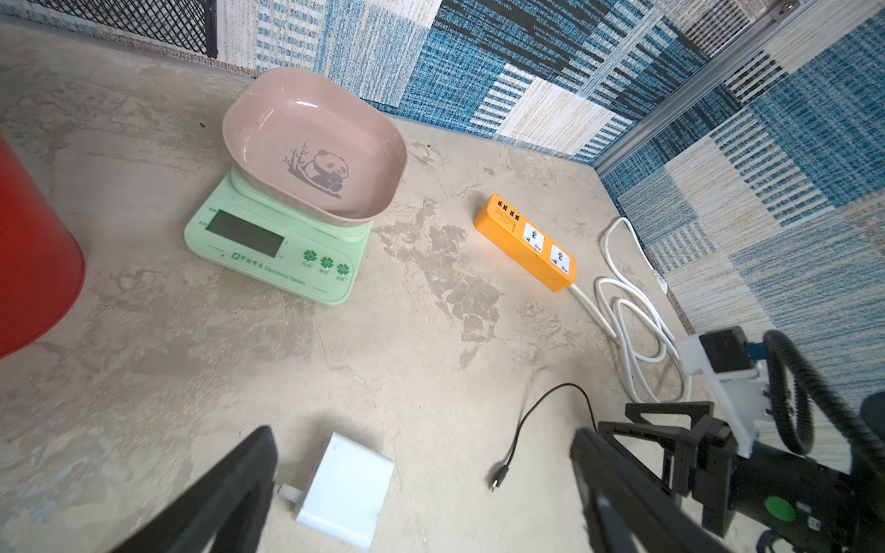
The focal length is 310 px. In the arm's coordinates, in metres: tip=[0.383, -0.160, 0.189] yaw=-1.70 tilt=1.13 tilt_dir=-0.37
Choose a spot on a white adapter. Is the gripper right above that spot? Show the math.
White adapter: at (345, 489)
Spot straight below the gripper: (326, 470)
Offset right in the picture ≈ 0.013 m
Offset up in the picture ≈ -0.009 m
Picture right, in the arm's axes = (cos(yaw), sin(yaw)) = (cos(-1.70), sin(-1.70)) = (-0.129, -0.992)
Picture up, in the arm's axes = (-sin(yaw), cos(yaw)) = (0.992, -0.129)
Move = offset right × picture right + offset up × picture up = 0.013 × (-0.129, -0.992) + (-0.009) × (0.992, -0.129) = (-0.011, -0.012) m
New position = tip + move = (0.383, -0.160) + (-0.011, -0.012) = (0.372, -0.172) m
Distance to move = √((-0.011)² + (-0.012)²) = 0.016 m
Lined up (within 0.02 m)? 0.016 < 0.02, so yes
